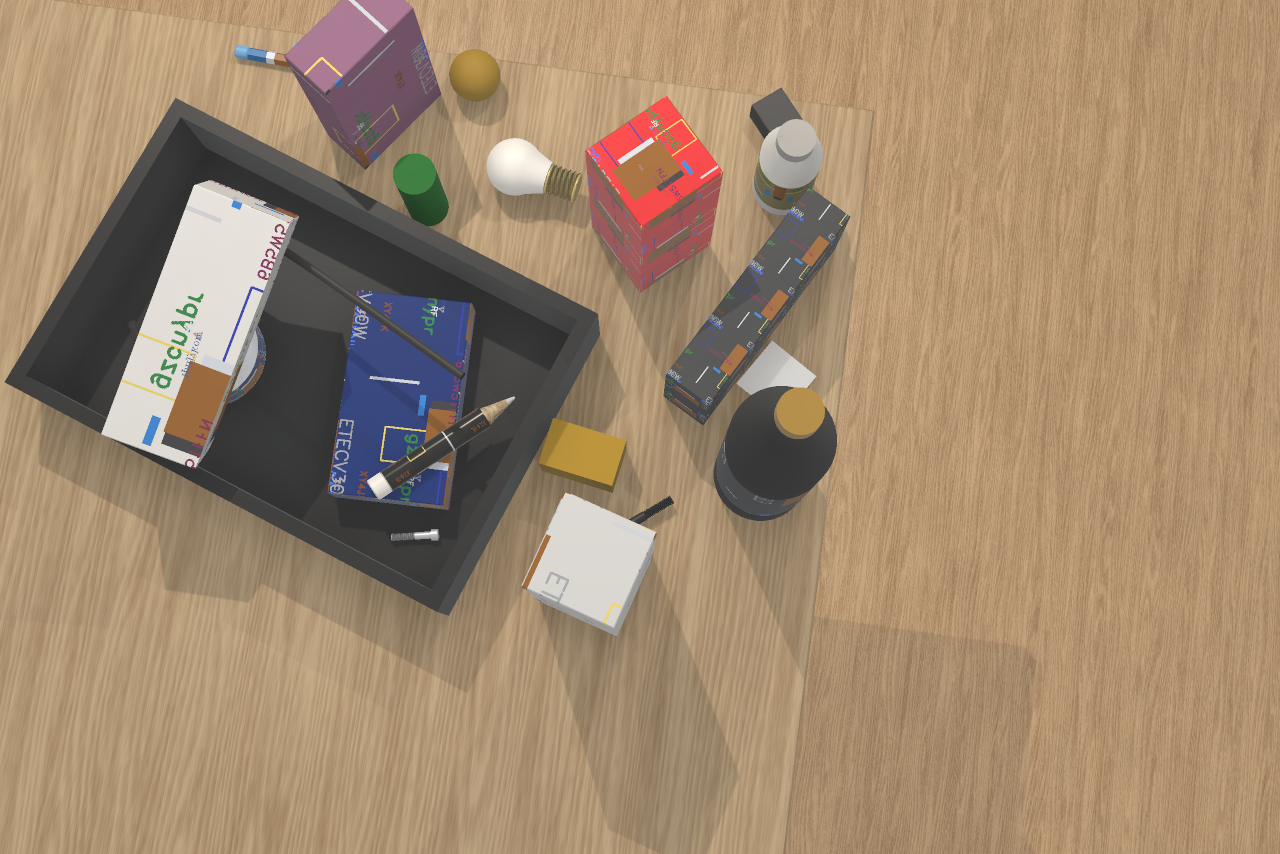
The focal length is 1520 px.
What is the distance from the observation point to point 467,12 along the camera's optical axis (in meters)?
2.199

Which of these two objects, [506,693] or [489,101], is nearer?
[506,693]

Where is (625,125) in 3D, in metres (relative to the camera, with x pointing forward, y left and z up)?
(1.089, 0.010, 0.216)

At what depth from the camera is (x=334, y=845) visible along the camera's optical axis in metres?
1.189

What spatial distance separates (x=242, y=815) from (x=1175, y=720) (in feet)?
4.393

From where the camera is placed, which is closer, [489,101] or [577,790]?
[577,790]

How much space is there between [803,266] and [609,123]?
0.764 feet

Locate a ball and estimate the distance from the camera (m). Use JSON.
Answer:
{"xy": [474, 75], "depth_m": 1.249}

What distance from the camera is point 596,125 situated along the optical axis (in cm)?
128.5

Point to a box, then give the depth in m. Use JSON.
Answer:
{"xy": [400, 396], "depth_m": 1.211}

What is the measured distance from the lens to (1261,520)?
208.6 cm

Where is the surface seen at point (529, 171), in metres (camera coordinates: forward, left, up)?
(1.236, 0.090, 0.208)

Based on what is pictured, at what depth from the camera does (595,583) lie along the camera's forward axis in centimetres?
102.0

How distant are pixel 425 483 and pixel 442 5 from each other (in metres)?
1.202

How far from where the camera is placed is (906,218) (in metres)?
2.153

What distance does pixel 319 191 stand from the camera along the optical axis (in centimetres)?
121.1

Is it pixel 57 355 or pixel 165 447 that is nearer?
pixel 165 447

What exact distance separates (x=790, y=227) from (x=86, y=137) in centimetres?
59.9

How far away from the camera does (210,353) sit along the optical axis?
110.1 cm
